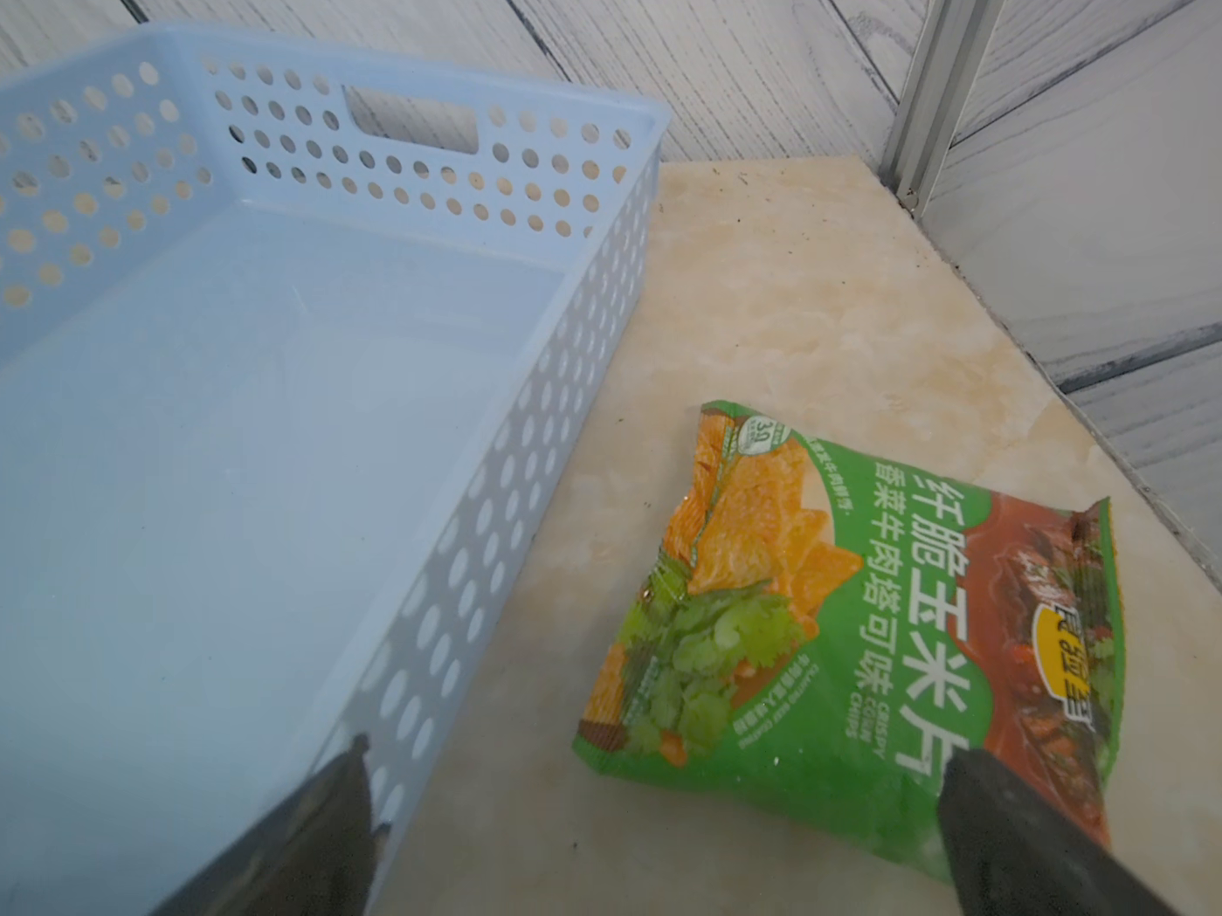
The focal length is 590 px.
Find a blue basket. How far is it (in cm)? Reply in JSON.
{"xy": [225, 339], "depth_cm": 24.4}
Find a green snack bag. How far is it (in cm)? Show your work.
Position in the image: (872, 619)
Endpoints: (643, 590), (1120, 715)
Apparent size = sqrt((1120 - 643)^2 + (715 - 590)^2) = 493 px
Physical size: about 12.1 cm
Depth = focal length * physical size / apparent size = 590 * 12.1 / 493 = 14.5 cm
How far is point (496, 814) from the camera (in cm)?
14.6
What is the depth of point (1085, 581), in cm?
16.9
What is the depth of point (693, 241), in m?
0.321
